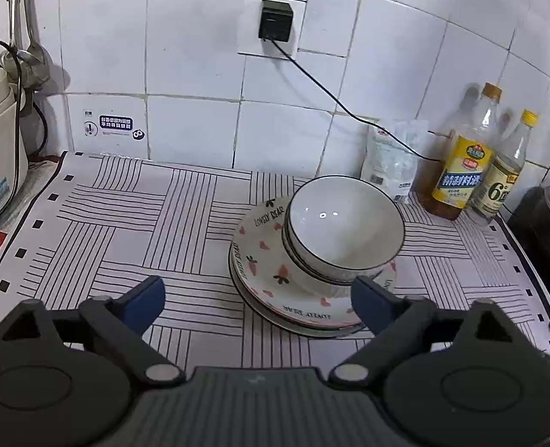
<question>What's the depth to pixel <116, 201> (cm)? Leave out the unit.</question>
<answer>43.9</answer>
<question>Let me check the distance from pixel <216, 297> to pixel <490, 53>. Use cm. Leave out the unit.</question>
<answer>58.2</answer>
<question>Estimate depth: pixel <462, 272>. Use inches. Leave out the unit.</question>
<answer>17.9</answer>
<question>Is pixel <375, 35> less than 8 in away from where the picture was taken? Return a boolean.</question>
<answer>False</answer>
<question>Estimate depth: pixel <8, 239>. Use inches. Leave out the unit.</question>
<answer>13.4</answer>
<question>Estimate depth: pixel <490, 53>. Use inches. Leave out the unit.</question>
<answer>16.0</answer>
